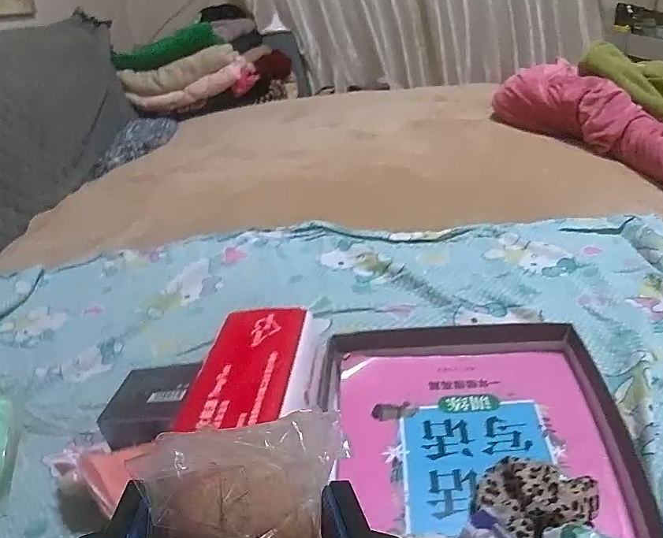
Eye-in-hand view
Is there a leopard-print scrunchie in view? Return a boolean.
true

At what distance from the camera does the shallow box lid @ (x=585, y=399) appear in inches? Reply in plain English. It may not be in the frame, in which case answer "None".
The shallow box lid @ (x=585, y=399) sits 14.1 in from the camera.

